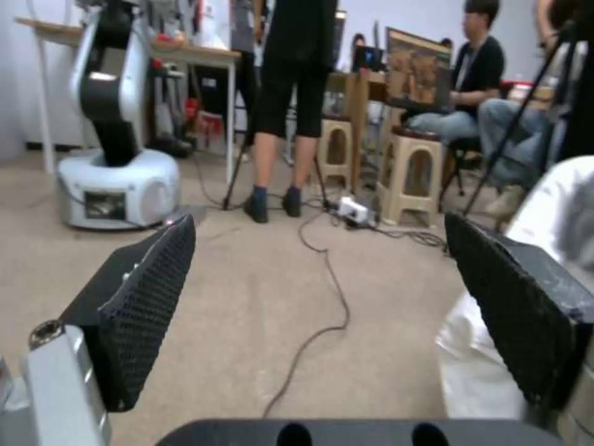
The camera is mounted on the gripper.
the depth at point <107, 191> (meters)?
1.336 meters.
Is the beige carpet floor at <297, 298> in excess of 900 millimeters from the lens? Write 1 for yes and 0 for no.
1
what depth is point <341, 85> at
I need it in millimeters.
3448 millimeters.
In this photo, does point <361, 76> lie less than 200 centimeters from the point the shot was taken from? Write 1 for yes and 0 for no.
0
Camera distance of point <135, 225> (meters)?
1.408 meters.
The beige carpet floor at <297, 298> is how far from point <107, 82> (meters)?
1.083 meters.
